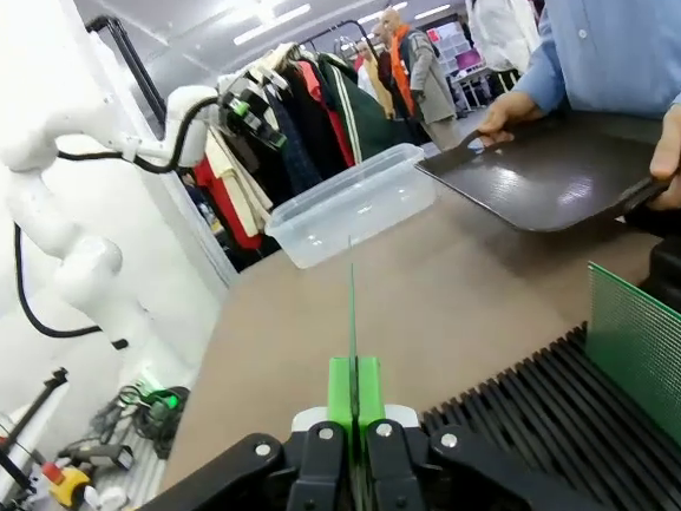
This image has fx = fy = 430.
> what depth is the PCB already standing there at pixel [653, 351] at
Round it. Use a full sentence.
The z-distance from the camera to the PCB already standing there at pixel [653, 351] is 19 cm.
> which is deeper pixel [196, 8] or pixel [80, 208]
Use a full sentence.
Between pixel [80, 208] and pixel [196, 8], the one that lies farther from the camera is pixel [196, 8].
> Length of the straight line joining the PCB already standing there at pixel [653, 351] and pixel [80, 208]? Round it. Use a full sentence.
Taking depth into account, the PCB already standing there at pixel [653, 351] and pixel [80, 208] are 215 cm apart.
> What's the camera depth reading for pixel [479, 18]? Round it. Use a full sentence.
Relative to the camera, pixel [479, 18] sits at a depth of 204 cm.
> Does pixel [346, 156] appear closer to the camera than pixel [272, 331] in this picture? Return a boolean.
false
